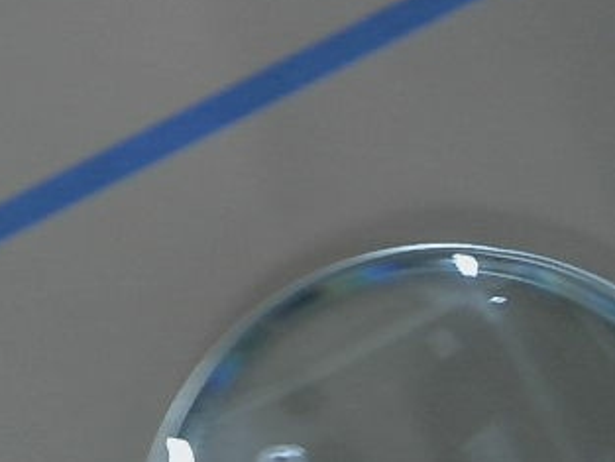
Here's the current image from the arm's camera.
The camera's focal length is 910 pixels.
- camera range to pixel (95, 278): 25.8 centimeters
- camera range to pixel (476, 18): 26.7 centimeters
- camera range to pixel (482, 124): 26.6 centimeters
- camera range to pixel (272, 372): 26.1 centimeters
